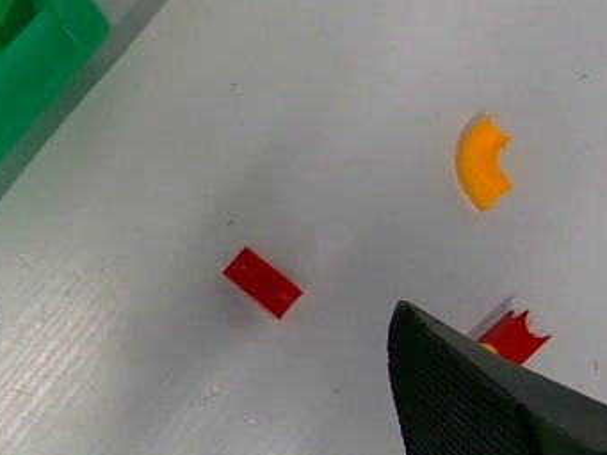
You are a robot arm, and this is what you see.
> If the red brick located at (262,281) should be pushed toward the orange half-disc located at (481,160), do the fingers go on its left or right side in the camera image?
left
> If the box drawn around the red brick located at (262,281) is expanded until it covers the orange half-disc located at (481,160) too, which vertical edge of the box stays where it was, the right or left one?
left
